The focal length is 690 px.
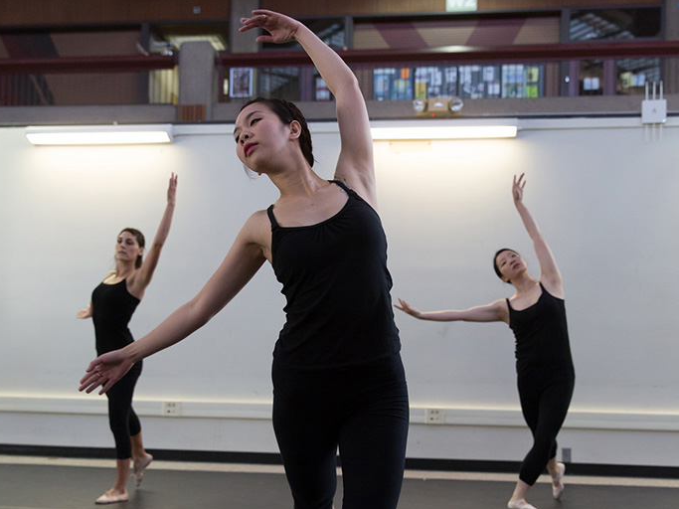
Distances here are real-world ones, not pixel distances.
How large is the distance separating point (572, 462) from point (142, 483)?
274 cm

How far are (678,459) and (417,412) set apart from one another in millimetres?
1708

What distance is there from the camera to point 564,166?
4778 millimetres

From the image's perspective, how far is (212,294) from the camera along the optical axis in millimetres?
1476

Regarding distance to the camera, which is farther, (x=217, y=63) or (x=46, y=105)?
(x=46, y=105)

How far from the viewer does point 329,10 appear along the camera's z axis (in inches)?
295

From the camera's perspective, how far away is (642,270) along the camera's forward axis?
15.3 feet

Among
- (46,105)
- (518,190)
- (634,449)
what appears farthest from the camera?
(46,105)

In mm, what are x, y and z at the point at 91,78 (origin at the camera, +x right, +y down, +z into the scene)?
(-2519, -1796, 7059)

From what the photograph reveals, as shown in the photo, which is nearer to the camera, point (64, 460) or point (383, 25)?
point (64, 460)

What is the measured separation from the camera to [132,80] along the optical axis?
6.92 m

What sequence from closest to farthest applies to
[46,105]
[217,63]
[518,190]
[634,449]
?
[518,190], [634,449], [217,63], [46,105]

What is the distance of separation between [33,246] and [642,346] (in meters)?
4.37

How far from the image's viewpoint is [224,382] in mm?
4881

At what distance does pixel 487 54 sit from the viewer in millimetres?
5175

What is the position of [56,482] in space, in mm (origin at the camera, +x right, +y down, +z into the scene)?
(-1702, 1371, 4167)

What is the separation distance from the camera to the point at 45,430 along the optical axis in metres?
5.01

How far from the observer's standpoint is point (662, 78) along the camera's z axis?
632 centimetres

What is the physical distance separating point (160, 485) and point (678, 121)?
4.10 meters

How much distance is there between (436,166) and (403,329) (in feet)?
3.81

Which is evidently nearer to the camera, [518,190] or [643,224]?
[518,190]

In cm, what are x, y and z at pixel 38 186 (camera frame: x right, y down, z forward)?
(-226, -51, 520)

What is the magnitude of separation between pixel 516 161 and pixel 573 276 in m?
0.88
